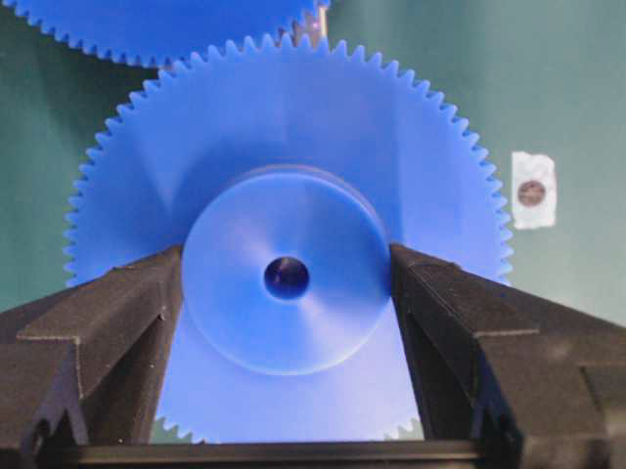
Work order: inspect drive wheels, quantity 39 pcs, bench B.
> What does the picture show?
A gripper's dark jaws are around the raised round centre of a blue toothed gear, with part of another blue gear behind it on a green surface.
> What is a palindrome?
A palindrome is a word or phrase that reads the same forwards and backwards.
> Estimate the camera's range to pixel 256,154. No need to be exact. Don't use digits.
Fifteen centimetres.
> Please report the distance between the lens and the raised round hub seen at 287,279. No need to be exact. Don't use digits.
Fifteen centimetres.
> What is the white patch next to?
The white patch is next to the right edge of the large toothed wheel.
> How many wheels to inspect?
39 pcs
> Please estimate how far pixel 338,385 lies from the raised round hub seen at 287,279. No need to be exact. Don't use digits.
Three centimetres.
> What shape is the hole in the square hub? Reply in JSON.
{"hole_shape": "round", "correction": "the hub is round, not square"}
